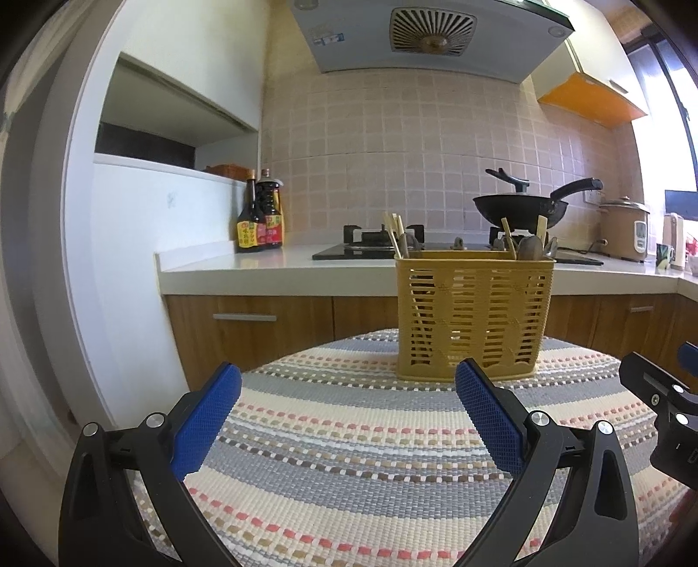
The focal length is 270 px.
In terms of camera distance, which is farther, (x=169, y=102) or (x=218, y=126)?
(x=218, y=126)

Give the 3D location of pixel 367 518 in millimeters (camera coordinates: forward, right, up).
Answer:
(135, 13, -159)

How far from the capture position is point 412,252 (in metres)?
0.332

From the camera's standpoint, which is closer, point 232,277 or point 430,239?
point 232,277

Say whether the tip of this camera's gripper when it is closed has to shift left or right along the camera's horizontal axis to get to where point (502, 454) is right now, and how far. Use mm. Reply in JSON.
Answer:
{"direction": "right", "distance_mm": 48}

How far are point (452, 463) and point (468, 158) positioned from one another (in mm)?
1041

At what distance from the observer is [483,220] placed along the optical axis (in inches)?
36.85

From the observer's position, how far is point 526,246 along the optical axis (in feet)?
0.746

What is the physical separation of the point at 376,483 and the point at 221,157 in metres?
1.222

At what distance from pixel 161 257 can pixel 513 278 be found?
0.645 meters

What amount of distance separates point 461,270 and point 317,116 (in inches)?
38.41

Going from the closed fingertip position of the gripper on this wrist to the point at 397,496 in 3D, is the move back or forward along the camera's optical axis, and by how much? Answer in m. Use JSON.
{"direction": "forward", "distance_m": 0.021}

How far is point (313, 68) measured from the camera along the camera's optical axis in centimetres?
85.7

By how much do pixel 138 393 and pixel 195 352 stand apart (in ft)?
0.579

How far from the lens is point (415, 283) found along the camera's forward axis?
0.274 meters

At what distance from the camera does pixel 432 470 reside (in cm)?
17.2

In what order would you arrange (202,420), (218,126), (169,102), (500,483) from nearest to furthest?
(202,420) → (500,483) → (169,102) → (218,126)

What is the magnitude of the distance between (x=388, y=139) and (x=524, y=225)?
23.66 inches

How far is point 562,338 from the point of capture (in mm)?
432

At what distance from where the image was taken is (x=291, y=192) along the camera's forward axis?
1003 millimetres

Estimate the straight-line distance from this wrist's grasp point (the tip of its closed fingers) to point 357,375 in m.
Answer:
0.207

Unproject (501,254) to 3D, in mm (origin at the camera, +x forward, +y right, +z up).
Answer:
(303, 195, 44)

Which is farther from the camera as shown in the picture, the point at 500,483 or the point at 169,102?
the point at 169,102

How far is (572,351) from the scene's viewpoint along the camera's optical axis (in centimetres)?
29.3

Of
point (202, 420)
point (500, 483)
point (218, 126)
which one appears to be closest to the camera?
point (202, 420)

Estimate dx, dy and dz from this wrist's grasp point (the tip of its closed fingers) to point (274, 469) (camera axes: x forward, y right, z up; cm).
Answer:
(5.2, -6.3, -11.7)

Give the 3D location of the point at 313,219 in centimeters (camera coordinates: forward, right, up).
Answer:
(101.9, -13.6, 27.1)
